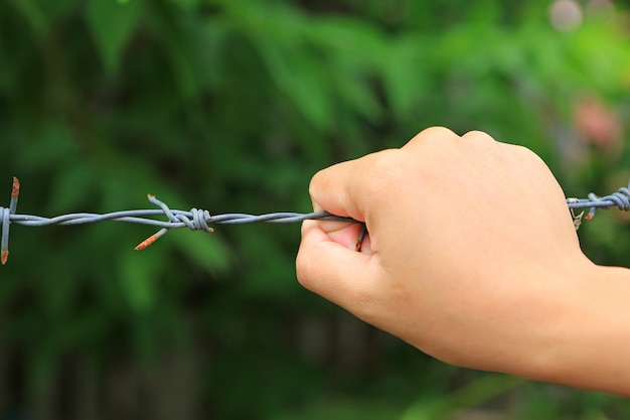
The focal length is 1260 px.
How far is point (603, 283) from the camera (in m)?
0.344
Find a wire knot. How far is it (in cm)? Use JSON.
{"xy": [178, 221], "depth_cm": 41.0}
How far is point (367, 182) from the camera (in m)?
0.358
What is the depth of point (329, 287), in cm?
36.9
